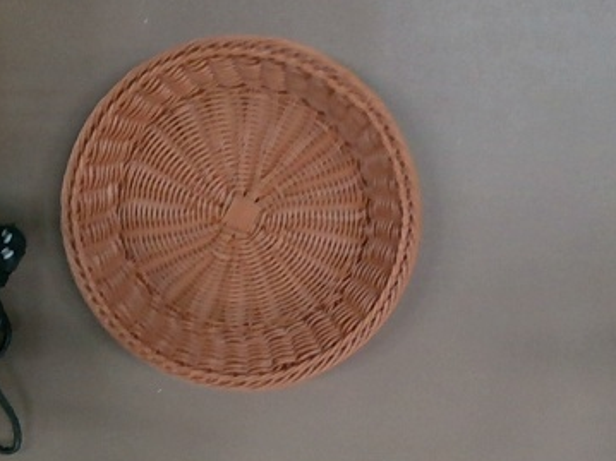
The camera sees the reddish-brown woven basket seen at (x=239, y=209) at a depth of 58 cm.
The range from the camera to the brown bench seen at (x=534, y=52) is 58 cm.
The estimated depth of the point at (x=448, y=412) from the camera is 64 cm.
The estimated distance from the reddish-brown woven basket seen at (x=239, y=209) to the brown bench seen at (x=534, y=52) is 28 cm.
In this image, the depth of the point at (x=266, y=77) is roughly 54 cm.
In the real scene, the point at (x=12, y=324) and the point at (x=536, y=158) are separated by 50 cm, point to point.
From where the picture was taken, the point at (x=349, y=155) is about 57 cm away.
